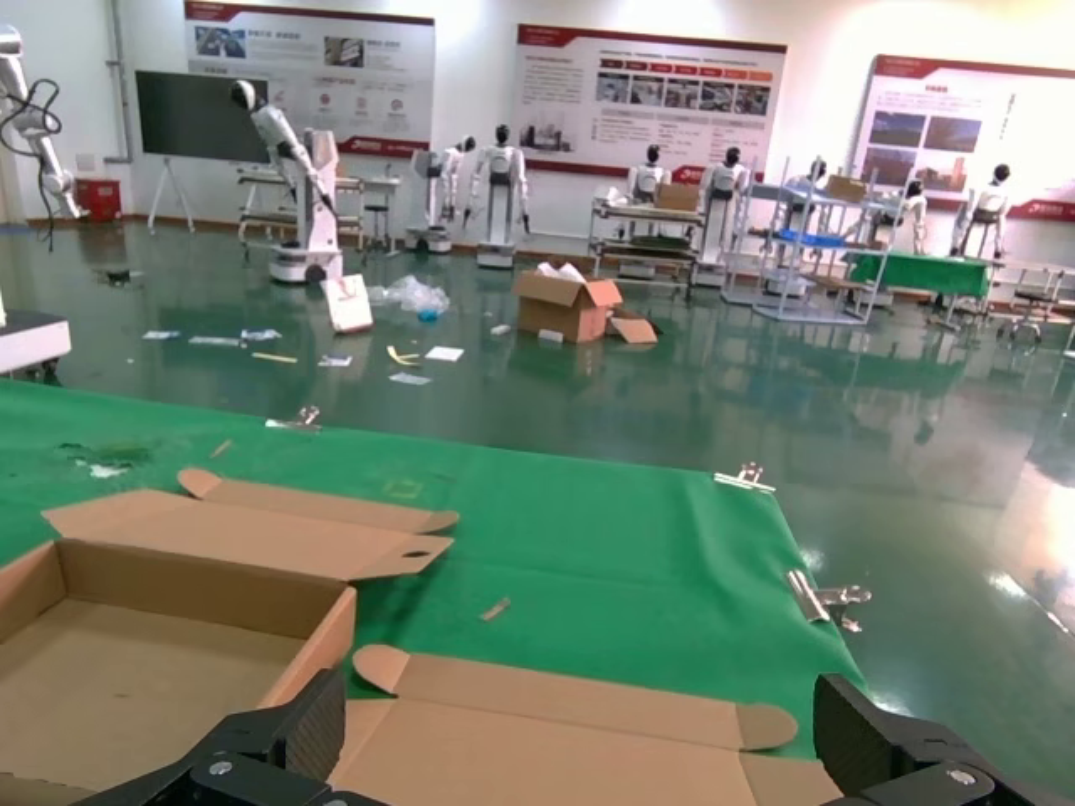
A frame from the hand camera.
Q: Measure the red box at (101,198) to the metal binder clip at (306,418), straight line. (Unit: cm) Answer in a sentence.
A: I'd say 708.4 centimeters.
